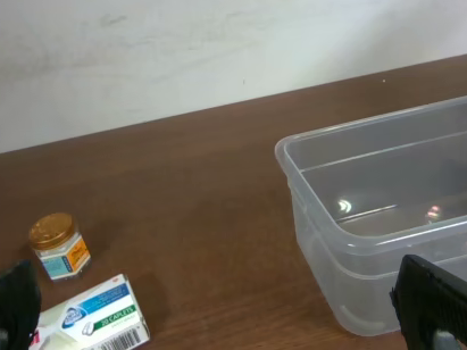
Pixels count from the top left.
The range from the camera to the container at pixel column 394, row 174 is 13.2in.
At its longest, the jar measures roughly 2.3in.
